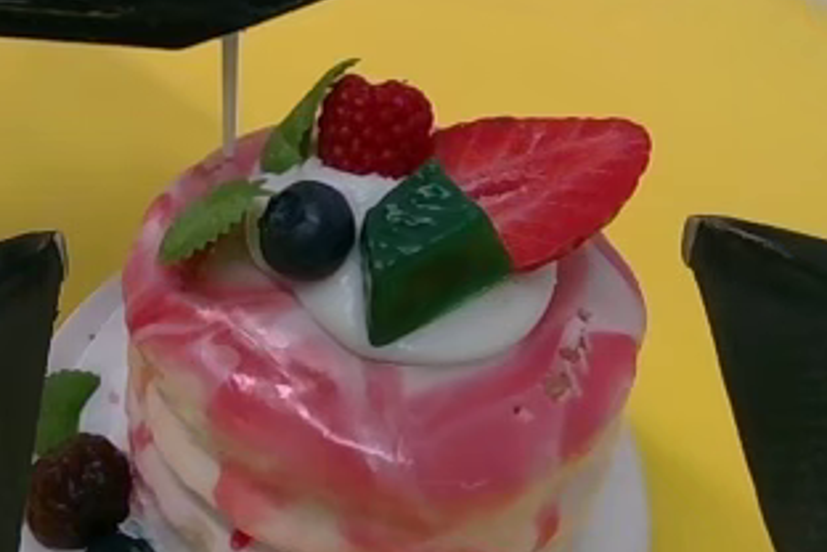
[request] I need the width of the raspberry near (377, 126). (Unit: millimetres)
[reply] 18 mm
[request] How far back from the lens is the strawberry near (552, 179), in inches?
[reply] 6.1 in
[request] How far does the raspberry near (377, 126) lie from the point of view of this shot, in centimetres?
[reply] 16.0 cm
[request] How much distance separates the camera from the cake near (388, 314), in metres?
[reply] 0.144 m
